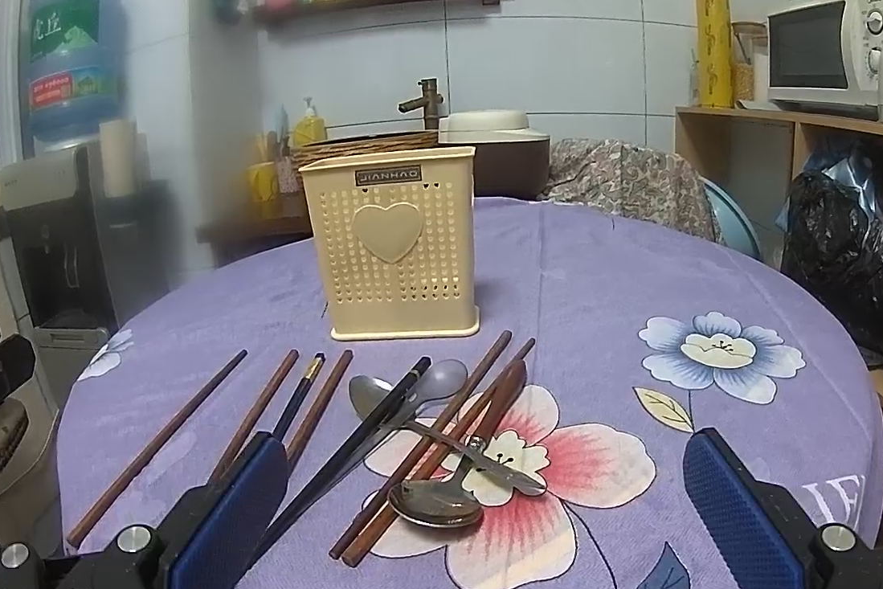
Input: I'm about to grab the cream perforated utensil holder at pixel column 392, row 218. How wide is it? Answer in inches.
Output: 5.2
Input: The cream perforated utensil holder at pixel column 392, row 218 — depth? Answer in inches.
Output: 15.2
Input: Please tell me the depth of the metal spoon at pixel column 365, row 390 as seen from the camera. Answer in inches.
Output: 12.8
